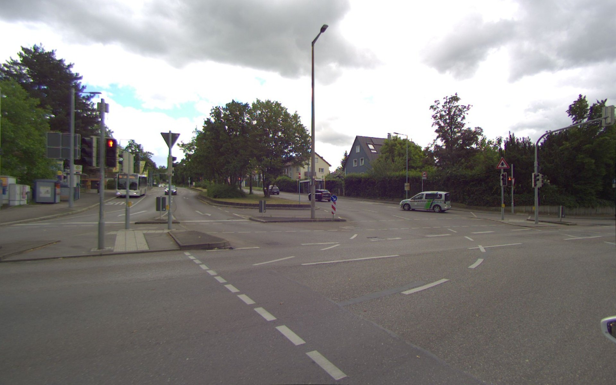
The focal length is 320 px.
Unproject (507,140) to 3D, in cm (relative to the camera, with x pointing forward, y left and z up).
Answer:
(3092, -1924, 509)

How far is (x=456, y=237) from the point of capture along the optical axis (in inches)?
481

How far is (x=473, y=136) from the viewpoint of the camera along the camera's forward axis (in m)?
36.3

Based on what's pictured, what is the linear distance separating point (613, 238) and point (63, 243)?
63.8ft

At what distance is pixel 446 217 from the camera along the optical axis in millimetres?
21841

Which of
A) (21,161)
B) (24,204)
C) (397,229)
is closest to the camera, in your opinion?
(397,229)

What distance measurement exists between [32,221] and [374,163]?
3893 centimetres

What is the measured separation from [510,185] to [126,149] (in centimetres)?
3027

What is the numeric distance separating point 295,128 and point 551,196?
2630cm

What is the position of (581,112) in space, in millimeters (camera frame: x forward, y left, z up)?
(29563, -25390, 7378)

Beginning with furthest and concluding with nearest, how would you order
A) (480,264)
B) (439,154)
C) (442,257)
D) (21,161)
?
(439,154), (21,161), (442,257), (480,264)

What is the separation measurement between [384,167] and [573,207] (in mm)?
21528

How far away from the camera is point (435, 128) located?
34666 millimetres

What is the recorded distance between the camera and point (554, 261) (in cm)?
770

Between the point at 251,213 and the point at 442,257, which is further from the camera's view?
the point at 251,213

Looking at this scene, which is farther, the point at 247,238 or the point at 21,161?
the point at 21,161

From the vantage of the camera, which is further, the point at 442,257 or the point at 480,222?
the point at 480,222

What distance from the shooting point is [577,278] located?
237 inches

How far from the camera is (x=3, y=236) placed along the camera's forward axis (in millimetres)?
10583

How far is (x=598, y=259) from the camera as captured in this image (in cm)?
802

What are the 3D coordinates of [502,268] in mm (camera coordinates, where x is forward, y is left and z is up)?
(6784, -4119, -1520)

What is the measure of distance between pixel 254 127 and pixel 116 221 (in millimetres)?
25701

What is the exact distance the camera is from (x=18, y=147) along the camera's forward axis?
2578cm
